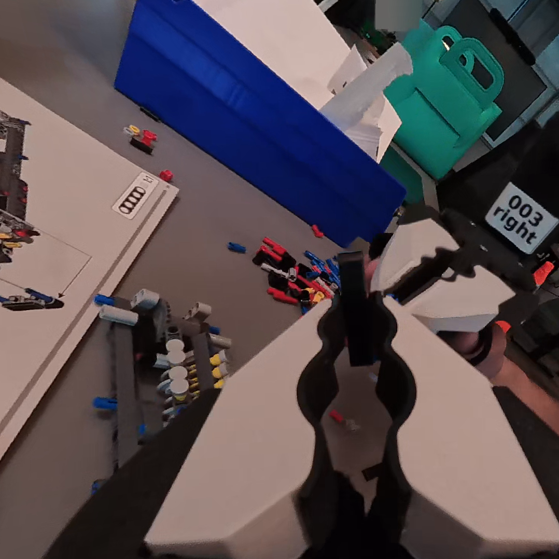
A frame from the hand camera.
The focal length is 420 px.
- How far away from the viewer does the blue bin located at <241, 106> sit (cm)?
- 43.0cm
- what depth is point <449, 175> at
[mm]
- 1425mm
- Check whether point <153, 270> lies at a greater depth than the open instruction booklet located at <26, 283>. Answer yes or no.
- yes
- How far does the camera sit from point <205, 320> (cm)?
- 28.8cm
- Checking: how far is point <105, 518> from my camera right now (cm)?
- 6.9cm
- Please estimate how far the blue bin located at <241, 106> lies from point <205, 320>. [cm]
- 23.1cm
